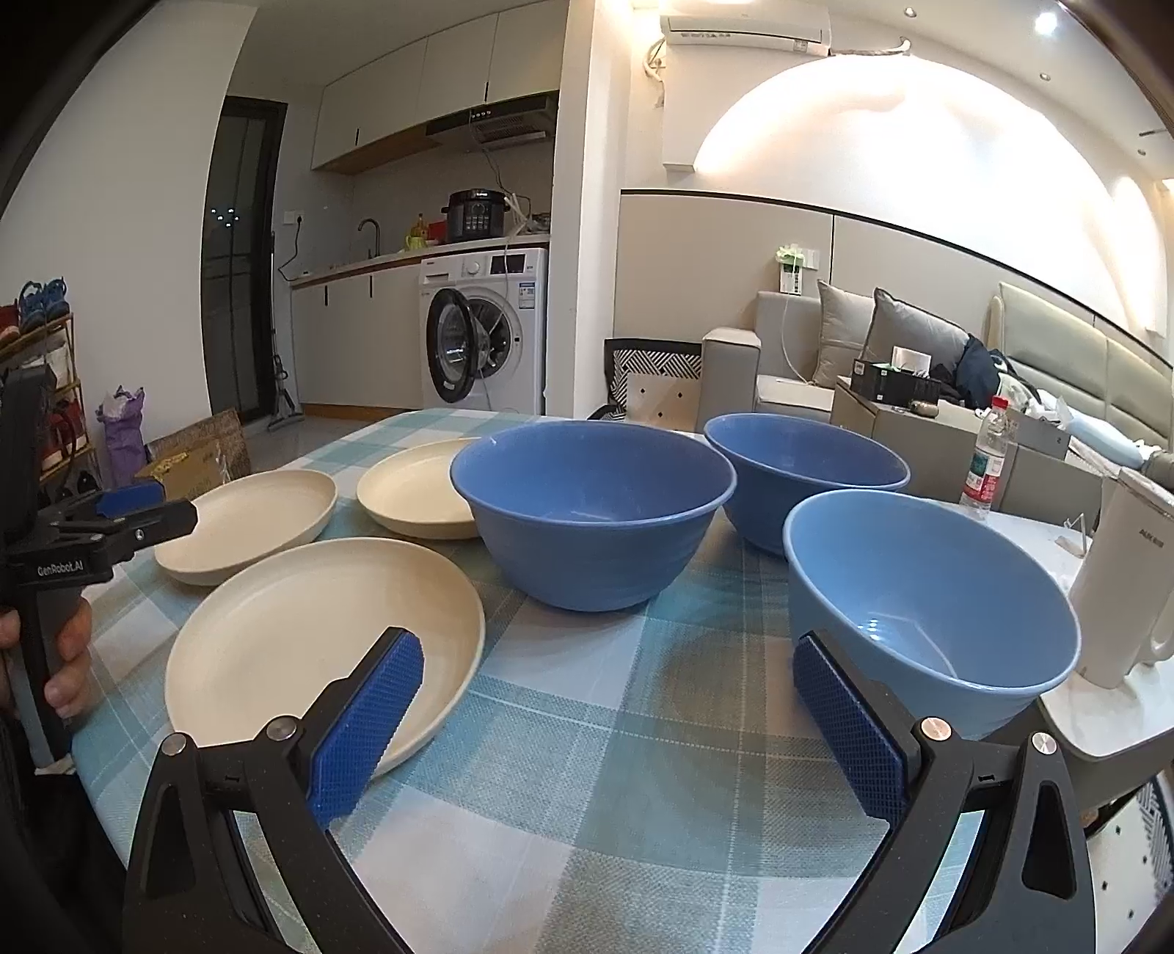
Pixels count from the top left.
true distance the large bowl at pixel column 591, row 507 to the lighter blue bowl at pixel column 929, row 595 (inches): 9.6
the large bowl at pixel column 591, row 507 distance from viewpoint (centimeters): 33.4
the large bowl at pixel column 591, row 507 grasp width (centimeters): 11.7
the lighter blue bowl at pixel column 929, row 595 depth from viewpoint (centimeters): 22.1
